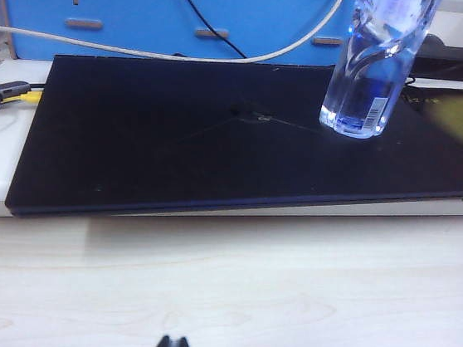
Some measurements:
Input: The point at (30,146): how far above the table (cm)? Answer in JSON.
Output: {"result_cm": 8.3}
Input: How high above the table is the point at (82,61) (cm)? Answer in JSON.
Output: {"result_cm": 8.7}
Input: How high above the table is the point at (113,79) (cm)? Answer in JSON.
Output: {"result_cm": 8.6}
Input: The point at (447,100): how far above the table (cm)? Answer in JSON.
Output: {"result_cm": 6.4}
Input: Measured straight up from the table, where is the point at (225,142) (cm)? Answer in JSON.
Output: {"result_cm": 8.4}
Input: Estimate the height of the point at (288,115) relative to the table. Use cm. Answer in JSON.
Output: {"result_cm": 8.4}
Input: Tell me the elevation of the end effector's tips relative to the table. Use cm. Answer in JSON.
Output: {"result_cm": 14.0}
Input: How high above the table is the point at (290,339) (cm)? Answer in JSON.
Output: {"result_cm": 0.0}
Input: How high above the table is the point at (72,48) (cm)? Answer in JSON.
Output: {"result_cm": 7.6}
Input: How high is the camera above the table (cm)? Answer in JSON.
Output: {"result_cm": 22.8}
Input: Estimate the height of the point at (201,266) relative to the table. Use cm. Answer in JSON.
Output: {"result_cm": 0.0}
